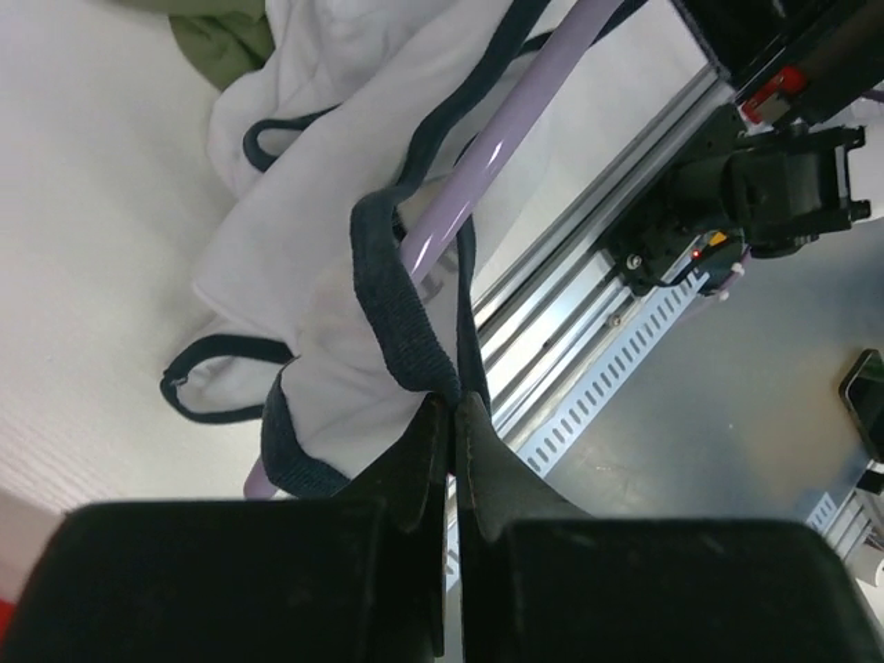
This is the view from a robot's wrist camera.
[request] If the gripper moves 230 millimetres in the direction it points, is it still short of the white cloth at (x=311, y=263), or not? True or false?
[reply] False
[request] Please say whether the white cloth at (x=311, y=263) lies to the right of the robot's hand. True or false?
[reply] False
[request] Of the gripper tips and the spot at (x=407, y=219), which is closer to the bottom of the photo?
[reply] The gripper tips
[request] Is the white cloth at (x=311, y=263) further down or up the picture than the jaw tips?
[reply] Up
